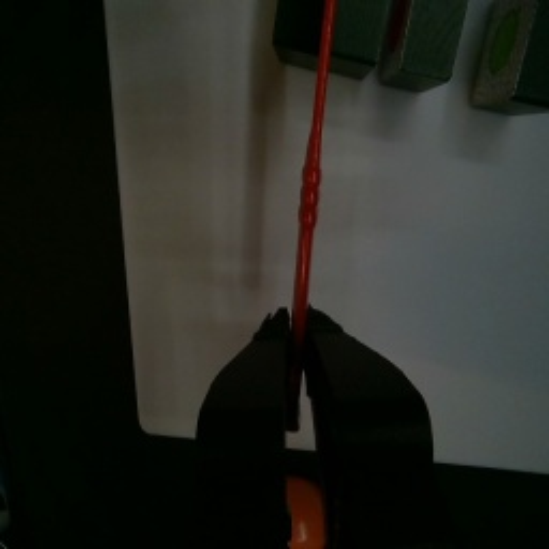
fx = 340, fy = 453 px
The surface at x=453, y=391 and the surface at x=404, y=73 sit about 133 mm from each other.
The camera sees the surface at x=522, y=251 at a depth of 168 mm.
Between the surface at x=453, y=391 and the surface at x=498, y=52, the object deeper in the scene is the surface at x=453, y=391.
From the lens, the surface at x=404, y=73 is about 131 mm away.
